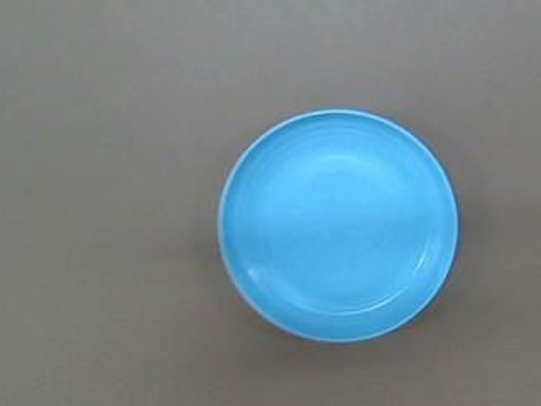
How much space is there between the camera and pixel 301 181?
0.554 m

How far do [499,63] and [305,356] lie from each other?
0.305m

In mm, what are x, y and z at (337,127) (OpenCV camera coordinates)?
(56, -61, 538)

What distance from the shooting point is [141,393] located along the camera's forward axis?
2.015ft

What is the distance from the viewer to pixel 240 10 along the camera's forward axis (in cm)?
54.2

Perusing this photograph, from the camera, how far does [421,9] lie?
52.3 cm

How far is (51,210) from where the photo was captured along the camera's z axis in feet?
1.942

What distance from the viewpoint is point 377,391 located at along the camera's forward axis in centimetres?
58.7

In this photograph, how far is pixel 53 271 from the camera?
602mm

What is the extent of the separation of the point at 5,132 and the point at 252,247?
0.743 ft

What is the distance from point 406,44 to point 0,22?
32.8 cm

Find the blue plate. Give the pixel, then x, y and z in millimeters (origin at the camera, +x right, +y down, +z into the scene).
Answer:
[338,225], at (59, 20, 557)

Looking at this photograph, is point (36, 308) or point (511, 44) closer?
point (511, 44)

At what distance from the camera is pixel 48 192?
58.9 centimetres

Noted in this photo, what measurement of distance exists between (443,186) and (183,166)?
219 mm

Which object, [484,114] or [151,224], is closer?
[484,114]

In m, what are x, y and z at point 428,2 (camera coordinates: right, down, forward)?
(0.127, -0.161, 0.522)
